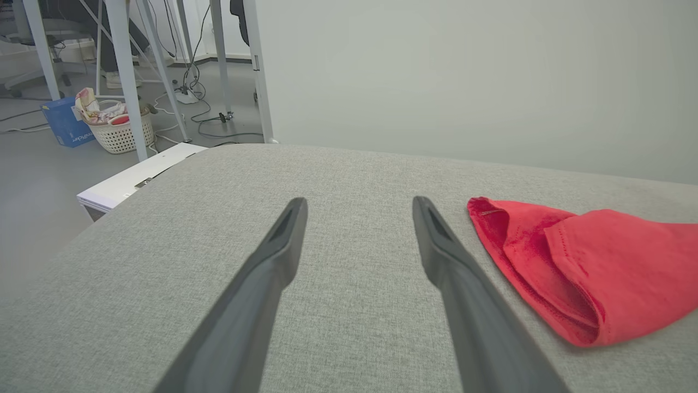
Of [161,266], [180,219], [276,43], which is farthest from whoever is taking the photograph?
[276,43]

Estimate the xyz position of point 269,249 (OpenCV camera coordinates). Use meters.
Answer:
(-0.024, 0.019, 0.078)

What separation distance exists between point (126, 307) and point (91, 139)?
1.539 m

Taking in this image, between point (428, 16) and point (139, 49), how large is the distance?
223.9 centimetres

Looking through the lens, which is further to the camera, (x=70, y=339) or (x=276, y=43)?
(x=276, y=43)

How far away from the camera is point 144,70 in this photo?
6.784 ft

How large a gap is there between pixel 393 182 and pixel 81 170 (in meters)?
1.361

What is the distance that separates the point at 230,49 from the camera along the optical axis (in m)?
2.760

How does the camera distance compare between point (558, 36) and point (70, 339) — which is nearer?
point (70, 339)

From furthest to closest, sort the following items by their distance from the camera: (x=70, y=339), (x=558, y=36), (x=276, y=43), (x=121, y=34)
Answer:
1. (x=121, y=34)
2. (x=276, y=43)
3. (x=558, y=36)
4. (x=70, y=339)

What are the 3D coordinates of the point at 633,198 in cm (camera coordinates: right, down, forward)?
(38.5, 1.6, 34.1)

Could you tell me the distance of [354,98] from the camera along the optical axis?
627mm

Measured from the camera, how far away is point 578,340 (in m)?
0.178

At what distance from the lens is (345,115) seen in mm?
656

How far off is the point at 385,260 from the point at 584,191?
1.027ft

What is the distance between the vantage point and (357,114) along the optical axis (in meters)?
0.648

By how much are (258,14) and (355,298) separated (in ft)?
2.034

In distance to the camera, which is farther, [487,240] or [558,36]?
[558,36]

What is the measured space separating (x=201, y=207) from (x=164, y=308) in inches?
5.00

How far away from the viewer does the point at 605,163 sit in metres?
0.585

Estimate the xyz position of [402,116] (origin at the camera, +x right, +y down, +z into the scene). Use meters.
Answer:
(0.127, -0.166, 0.626)

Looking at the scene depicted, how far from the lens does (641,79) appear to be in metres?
0.485

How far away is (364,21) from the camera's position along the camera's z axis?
0.534 meters
